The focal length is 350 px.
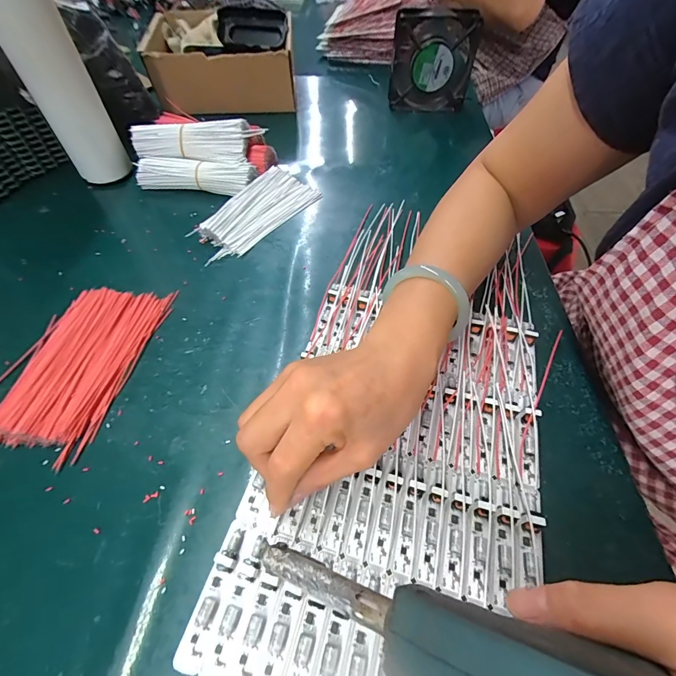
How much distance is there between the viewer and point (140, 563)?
0.709 ft

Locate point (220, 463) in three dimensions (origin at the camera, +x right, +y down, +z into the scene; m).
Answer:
(-0.085, 0.091, 0.253)

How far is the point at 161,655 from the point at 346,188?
1.524 ft

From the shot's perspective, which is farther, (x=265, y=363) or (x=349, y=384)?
(x=265, y=363)

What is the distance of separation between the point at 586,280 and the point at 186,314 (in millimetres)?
330

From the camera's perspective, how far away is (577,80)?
8.84 inches

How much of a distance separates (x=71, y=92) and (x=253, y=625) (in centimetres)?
56.1

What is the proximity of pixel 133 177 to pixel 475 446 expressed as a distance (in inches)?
19.23

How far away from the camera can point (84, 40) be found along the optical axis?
1.305ft

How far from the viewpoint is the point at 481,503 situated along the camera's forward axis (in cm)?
22.5

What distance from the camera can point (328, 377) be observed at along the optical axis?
0.20m

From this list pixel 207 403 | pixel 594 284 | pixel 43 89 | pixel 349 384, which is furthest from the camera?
pixel 43 89

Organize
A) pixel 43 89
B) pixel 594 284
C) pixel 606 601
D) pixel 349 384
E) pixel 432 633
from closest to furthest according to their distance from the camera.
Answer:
pixel 432 633
pixel 606 601
pixel 349 384
pixel 594 284
pixel 43 89

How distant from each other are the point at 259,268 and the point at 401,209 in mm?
187

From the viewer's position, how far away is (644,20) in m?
0.19

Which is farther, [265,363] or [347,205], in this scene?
[347,205]

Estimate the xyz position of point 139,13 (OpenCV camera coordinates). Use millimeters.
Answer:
(-518, -849, 910)

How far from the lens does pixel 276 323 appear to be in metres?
0.33

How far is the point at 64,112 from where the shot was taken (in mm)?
415

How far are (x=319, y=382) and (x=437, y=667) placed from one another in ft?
0.40

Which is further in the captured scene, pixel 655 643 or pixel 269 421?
pixel 269 421

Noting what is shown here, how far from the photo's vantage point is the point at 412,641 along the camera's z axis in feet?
0.37

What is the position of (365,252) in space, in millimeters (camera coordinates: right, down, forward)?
(30, -94, 380)
